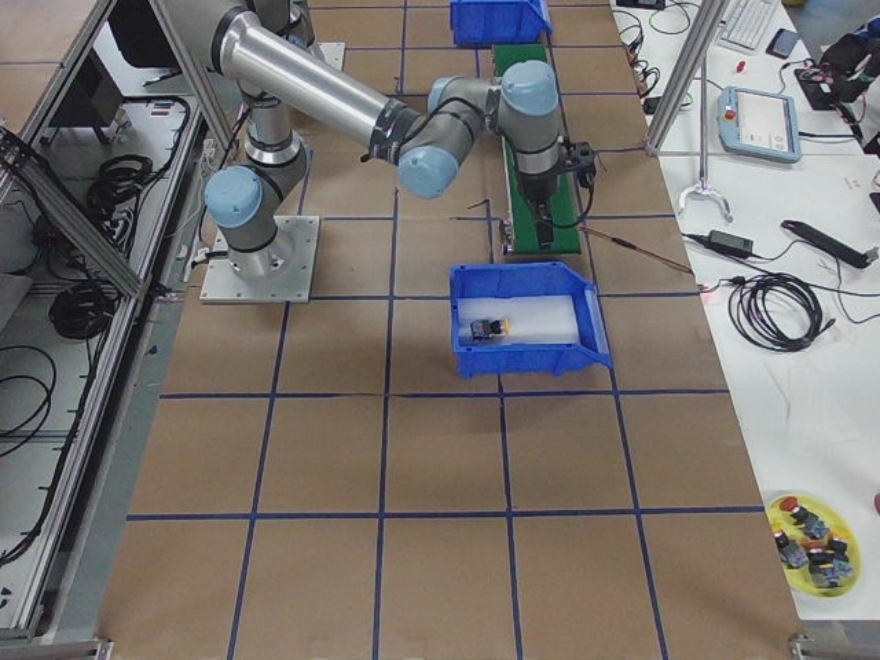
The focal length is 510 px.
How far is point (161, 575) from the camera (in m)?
0.895
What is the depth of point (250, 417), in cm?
103.9
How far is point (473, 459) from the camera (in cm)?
99.5
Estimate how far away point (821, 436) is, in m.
1.081
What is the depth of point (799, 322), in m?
1.220
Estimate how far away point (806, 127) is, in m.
1.551
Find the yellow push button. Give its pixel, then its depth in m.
(480, 329), 1.073 m
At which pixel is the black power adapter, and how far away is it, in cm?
(737, 245), 131.3 cm
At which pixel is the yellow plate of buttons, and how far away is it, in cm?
(818, 550), 94.9 cm
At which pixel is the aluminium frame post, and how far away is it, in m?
(701, 33), 1.113 m
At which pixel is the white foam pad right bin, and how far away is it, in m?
(534, 321), 1.098 m
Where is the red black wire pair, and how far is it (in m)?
(612, 238), 1.263 m
